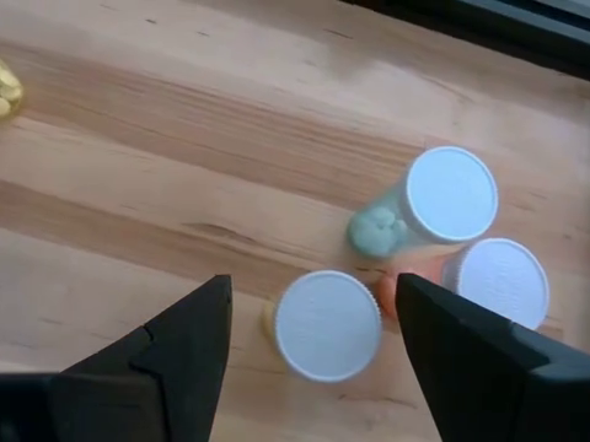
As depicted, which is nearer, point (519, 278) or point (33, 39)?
point (519, 278)

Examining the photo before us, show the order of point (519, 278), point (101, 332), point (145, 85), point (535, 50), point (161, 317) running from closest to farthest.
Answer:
point (161, 317) < point (519, 278) < point (101, 332) < point (145, 85) < point (535, 50)

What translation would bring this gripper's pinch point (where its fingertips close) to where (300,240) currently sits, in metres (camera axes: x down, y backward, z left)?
(-0.011, -0.050, 0.005)

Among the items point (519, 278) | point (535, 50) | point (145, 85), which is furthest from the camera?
point (535, 50)

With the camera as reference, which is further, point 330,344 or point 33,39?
point 33,39

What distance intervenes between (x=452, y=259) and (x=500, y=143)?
0.104 meters

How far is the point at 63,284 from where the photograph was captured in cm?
14.2

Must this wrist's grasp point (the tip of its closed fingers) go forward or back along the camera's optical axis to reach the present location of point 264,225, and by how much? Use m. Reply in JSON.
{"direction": "forward", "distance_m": 0.049}

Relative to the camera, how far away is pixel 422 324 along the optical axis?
0.295ft

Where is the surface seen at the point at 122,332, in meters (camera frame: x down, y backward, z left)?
(0.040, -0.142, 0.063)

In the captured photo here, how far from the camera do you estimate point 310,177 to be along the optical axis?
6.54 inches

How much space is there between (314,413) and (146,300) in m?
0.075

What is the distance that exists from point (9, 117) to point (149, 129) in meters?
0.053

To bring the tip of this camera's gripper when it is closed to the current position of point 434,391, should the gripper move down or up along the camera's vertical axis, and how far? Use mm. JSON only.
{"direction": "down", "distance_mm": 18}

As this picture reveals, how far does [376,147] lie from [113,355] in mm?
140

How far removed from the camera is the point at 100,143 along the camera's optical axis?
154mm

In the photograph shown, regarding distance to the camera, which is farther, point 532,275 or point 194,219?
point 194,219

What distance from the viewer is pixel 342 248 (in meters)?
0.162

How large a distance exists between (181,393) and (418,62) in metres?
0.176

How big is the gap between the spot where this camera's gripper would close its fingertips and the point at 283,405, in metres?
0.063

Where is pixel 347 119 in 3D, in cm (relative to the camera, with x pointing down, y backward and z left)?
(-4.4, -17.4, -2.3)

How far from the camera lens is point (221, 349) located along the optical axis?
9.0cm

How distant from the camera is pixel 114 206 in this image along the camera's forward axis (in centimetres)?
15.1

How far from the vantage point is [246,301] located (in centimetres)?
15.2

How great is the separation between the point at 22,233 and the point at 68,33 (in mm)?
85

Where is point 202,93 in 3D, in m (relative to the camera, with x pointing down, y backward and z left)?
(-0.053, -0.166, 0.039)

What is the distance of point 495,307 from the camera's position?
0.332 feet
